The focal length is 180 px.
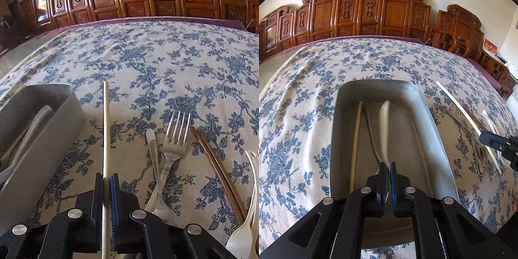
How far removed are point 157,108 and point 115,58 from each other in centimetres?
20.0

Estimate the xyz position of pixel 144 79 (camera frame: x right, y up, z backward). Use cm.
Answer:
(2.8, 8.6, -29.6)

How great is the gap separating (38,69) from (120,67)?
25.5 cm

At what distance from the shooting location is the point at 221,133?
0.196 meters

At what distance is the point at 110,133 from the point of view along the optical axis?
0.224 meters

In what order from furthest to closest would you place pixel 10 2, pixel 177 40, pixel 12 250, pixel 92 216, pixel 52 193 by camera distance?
pixel 10 2 → pixel 177 40 → pixel 52 193 → pixel 92 216 → pixel 12 250

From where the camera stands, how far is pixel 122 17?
1.139 meters

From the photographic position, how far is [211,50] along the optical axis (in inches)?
13.57

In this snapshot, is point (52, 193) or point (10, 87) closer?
point (52, 193)

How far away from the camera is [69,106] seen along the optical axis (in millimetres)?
201

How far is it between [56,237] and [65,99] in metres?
0.212

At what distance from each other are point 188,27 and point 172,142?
46.3 cm

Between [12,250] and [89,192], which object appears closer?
[12,250]

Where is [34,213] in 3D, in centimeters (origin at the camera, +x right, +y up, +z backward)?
(-10.3, -9.3, -15.9)

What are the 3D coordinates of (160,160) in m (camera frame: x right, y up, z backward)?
(0.033, -0.033, -0.187)

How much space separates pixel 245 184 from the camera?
5.88 inches

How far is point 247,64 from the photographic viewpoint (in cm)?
29.5

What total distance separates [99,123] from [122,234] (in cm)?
18.3

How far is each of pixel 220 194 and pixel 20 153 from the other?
0.844 feet

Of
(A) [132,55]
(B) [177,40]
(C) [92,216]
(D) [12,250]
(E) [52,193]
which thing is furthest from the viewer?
(B) [177,40]

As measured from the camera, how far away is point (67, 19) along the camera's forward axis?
1.289 meters

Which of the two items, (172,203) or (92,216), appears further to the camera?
(172,203)

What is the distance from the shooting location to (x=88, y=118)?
249 millimetres
